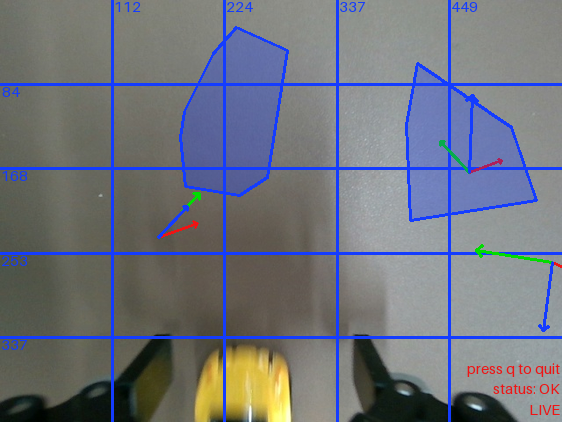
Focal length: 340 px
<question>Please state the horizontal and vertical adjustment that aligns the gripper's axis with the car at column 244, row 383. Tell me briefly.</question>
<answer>I'd say 0.3 inches left and 0.5 inches down.</answer>
